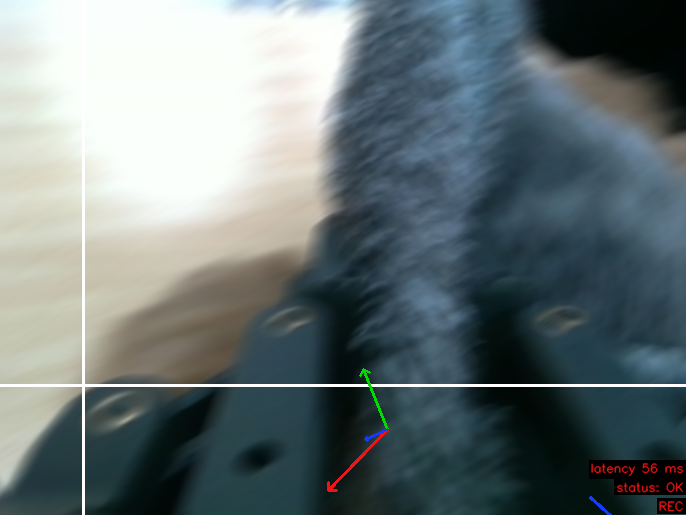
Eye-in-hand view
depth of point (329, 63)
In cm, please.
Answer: The distance between the lens and point (329, 63) is 40.9 cm.
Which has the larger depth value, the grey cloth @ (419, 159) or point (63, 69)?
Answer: Seen from the camera, of the grey cloth @ (419, 159) and point (63, 69) the further one is point (63, 69).
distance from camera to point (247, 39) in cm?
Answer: Along the camera's viewing axis, point (247, 39) is 40.3 cm out.
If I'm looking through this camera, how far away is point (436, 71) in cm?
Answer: Along the camera's viewing axis, point (436, 71) is 9.2 cm out.
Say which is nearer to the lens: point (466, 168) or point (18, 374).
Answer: Of point (466, 168) and point (18, 374), the one in front from the camera's view is point (466, 168).
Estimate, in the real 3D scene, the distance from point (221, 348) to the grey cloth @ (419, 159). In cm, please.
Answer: The Euclidean distance from point (221, 348) to the grey cloth @ (419, 159) measures 14.6 cm.
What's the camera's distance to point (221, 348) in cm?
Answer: The scene depth at point (221, 348) is 20.4 cm.
